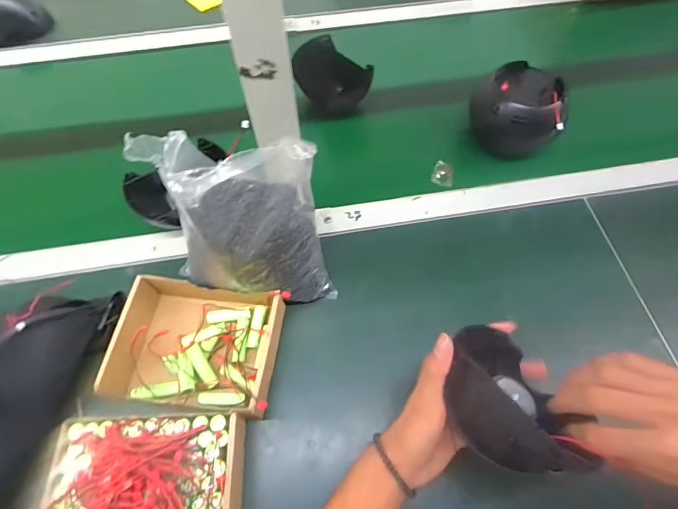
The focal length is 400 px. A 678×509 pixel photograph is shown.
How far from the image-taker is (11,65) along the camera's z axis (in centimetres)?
75.7

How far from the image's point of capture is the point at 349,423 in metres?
0.430

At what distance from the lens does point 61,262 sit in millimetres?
458

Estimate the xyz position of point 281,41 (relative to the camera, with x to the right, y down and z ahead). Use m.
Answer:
(-0.043, -0.159, 0.302)

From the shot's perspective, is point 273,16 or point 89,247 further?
point 89,247

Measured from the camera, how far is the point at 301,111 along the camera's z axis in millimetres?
659

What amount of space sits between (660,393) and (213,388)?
0.392m

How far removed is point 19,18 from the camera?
72.5 cm

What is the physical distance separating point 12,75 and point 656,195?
3.870 ft

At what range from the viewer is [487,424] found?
32.1 centimetres

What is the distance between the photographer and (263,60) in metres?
0.311

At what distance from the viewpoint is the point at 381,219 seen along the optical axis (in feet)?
1.805

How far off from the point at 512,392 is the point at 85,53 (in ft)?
3.080

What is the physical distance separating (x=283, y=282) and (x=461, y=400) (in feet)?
0.692

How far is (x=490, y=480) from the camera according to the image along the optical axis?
15.65 inches

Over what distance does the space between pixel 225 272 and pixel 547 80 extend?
0.522 metres

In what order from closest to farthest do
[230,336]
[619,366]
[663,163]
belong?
[619,366]
[230,336]
[663,163]

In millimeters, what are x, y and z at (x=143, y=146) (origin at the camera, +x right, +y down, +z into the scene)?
(-163, -91, 337)

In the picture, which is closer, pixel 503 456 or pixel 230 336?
pixel 503 456

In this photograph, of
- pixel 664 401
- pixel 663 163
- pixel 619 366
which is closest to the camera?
pixel 664 401

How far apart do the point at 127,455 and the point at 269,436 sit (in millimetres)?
131

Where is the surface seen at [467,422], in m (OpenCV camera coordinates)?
(0.105, 0.137, 0.330)

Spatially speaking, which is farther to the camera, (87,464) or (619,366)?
(87,464)
